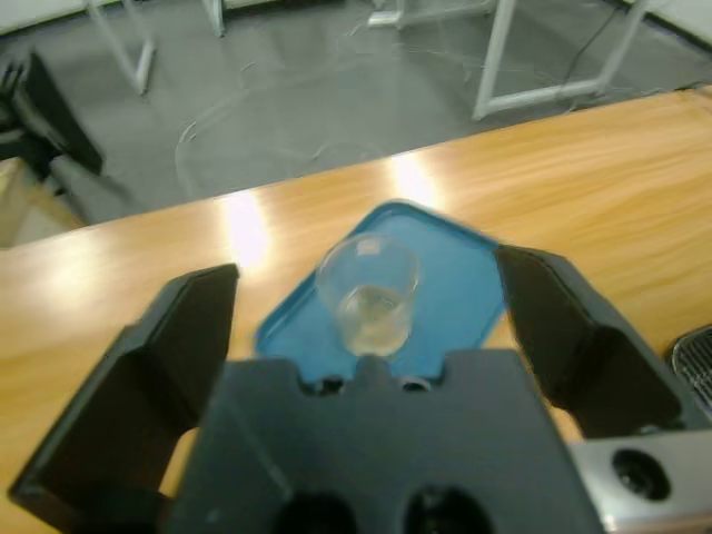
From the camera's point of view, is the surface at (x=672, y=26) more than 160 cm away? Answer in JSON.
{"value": true}

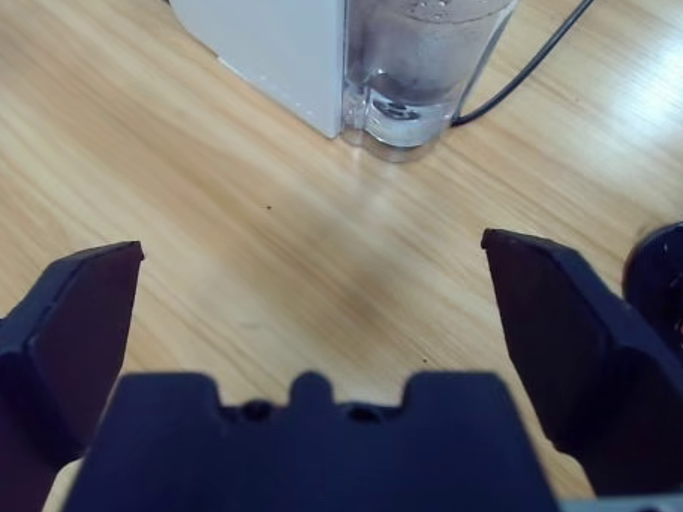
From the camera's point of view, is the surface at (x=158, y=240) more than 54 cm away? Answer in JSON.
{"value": false}

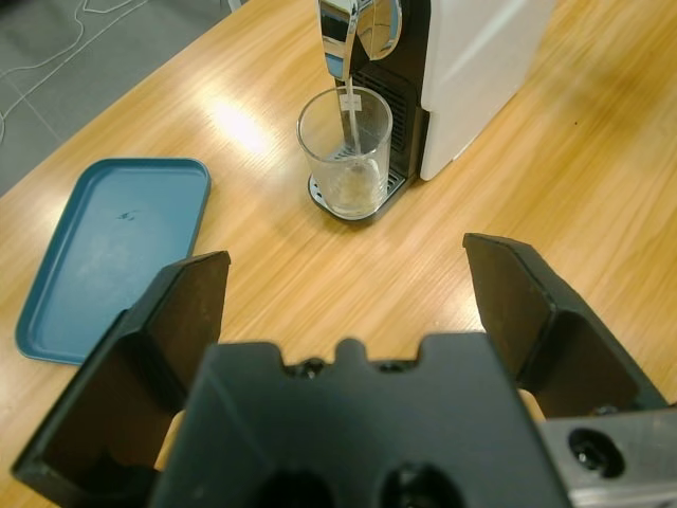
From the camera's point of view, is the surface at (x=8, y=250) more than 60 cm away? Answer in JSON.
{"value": false}

